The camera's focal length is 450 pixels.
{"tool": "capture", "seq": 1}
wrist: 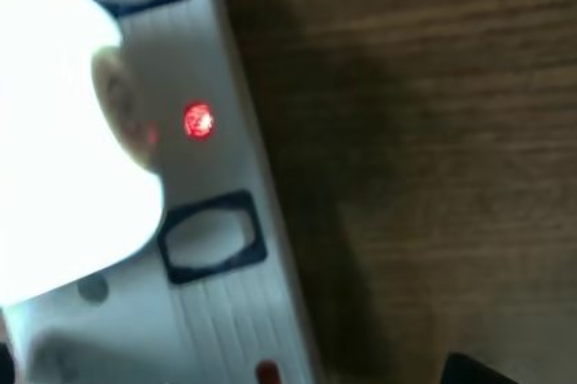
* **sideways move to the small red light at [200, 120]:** left by 0.2 in
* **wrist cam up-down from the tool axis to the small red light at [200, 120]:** up by 2.0 in
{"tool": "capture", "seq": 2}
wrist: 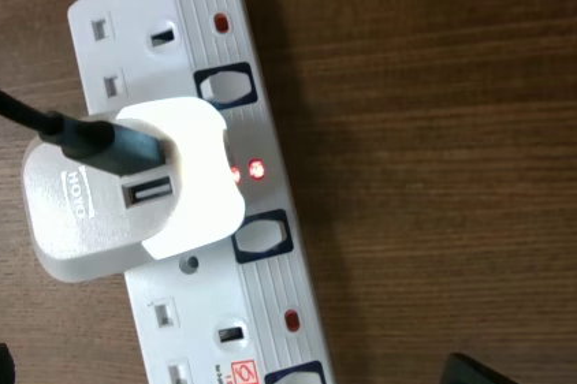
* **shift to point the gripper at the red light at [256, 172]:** right by 0.4 in, up by 0.7 in
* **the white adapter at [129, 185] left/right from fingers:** left by 1.1 in
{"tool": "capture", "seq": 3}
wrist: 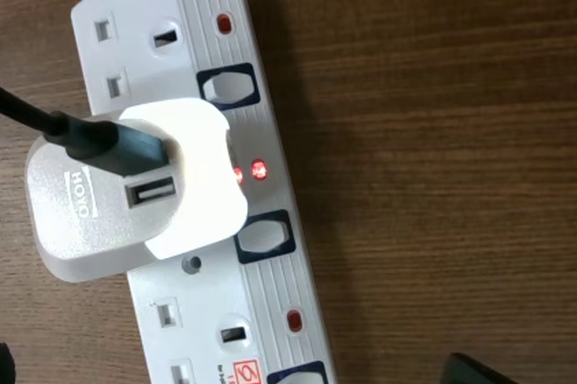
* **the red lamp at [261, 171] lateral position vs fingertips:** right by 0.5 in
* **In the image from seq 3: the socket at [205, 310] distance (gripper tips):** 2.4 in
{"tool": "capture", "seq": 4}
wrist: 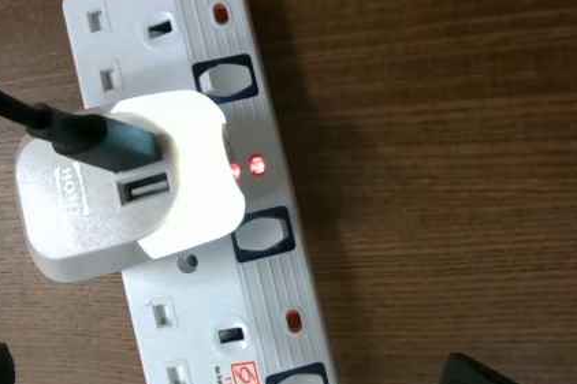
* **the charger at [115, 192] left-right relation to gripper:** left
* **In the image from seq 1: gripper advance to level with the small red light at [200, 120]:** 0.6 in
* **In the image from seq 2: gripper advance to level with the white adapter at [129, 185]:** 1.8 in
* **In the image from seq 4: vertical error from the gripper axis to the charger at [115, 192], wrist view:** up by 1.0 in
